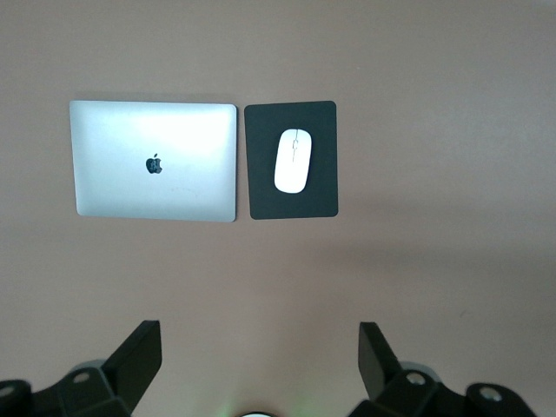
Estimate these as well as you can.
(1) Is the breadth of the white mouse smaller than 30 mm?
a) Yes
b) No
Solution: b) No
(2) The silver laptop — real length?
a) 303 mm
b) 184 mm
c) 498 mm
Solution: a) 303 mm
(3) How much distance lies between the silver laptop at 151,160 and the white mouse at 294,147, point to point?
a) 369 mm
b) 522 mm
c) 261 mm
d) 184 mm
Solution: c) 261 mm
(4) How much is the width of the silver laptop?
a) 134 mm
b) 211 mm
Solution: b) 211 mm
